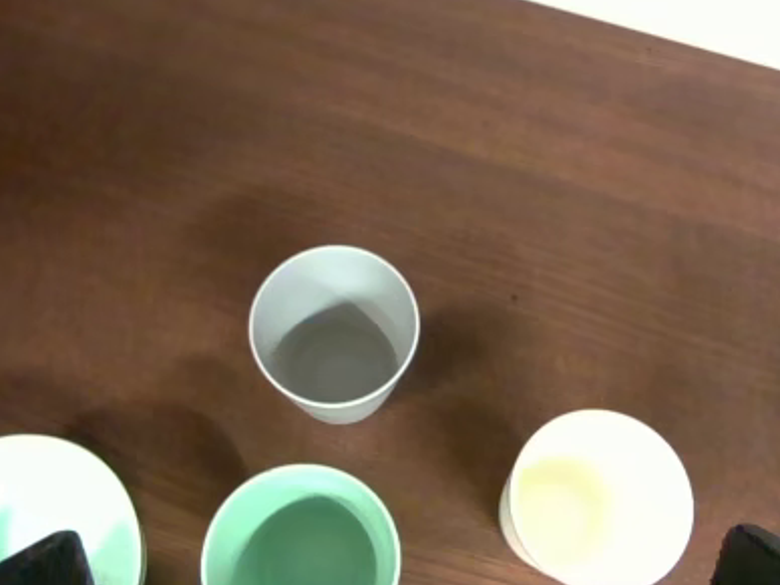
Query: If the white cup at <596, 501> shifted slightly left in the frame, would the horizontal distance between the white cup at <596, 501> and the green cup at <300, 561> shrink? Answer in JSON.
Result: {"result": "yes"}
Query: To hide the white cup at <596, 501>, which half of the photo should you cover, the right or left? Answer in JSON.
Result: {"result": "right"}
